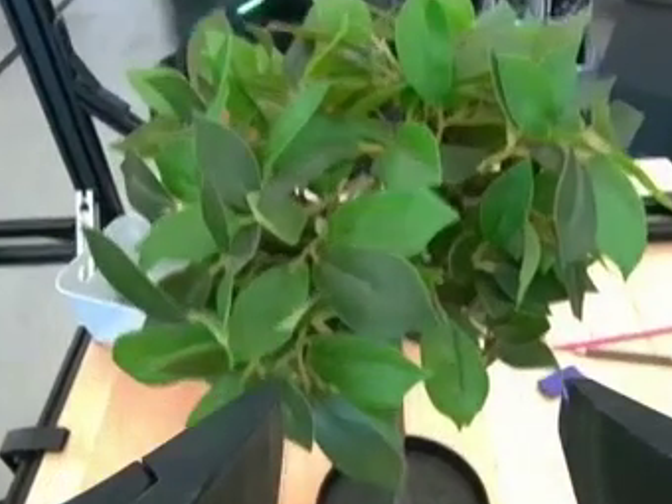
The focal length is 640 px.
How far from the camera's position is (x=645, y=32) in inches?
77.69

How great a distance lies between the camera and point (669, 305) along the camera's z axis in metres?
0.687

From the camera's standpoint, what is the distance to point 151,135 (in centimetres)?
26.1

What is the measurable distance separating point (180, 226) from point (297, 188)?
1.62 inches

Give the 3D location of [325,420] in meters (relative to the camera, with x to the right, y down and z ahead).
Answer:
(-0.003, 0.055, 0.206)

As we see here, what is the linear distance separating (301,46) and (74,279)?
47.1cm

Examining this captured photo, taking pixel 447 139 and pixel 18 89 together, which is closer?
pixel 447 139

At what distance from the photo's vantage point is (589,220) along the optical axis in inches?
8.30

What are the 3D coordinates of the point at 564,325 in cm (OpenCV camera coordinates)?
(24.6, 7.9, 67.6)

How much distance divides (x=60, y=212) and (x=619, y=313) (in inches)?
84.69

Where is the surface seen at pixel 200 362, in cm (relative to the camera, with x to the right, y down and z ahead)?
(-4.5, 3.7, 21.1)

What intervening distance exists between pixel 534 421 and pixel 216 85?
45.5 centimetres

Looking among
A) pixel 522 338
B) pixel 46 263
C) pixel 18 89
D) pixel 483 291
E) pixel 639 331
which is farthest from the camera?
pixel 18 89

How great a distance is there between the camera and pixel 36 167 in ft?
8.695

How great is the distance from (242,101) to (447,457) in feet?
1.050

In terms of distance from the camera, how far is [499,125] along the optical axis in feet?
0.775

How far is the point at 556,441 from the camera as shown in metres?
0.565

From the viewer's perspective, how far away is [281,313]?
19.9cm

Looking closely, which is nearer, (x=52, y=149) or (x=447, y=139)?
(x=447, y=139)

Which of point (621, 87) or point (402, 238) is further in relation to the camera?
point (621, 87)

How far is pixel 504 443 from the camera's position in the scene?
0.569m

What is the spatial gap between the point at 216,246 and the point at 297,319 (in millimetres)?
39

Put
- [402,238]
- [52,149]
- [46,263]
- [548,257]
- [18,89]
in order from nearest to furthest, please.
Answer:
[402,238] → [548,257] → [46,263] → [52,149] → [18,89]
